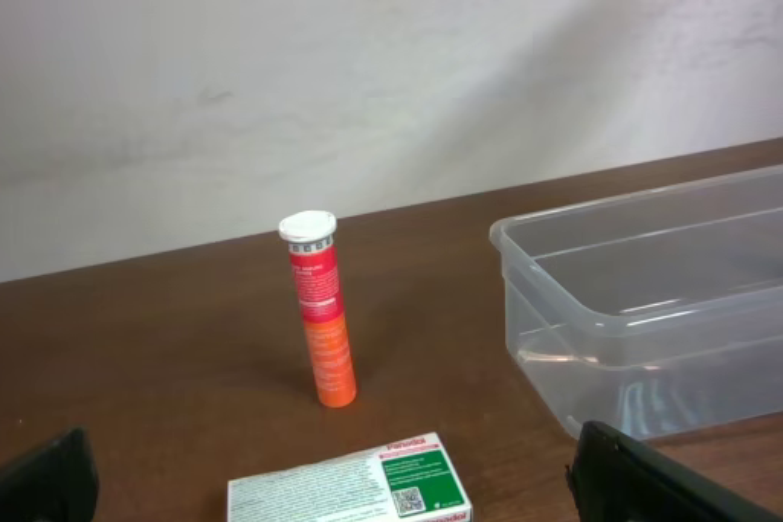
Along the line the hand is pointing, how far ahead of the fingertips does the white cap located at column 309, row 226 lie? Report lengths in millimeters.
Roughly 197 mm.
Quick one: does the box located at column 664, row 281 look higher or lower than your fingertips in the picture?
Higher.
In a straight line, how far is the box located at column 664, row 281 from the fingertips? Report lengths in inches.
Roughly 15.1 in.
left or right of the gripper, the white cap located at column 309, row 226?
Left.
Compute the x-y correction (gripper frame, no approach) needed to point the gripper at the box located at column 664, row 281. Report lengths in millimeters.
Right: 253 mm; down: 100 mm.
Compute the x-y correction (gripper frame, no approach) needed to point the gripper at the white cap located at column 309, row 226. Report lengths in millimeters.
Left: 17 mm; down: 28 mm.
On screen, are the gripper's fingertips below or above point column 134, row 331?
Below.
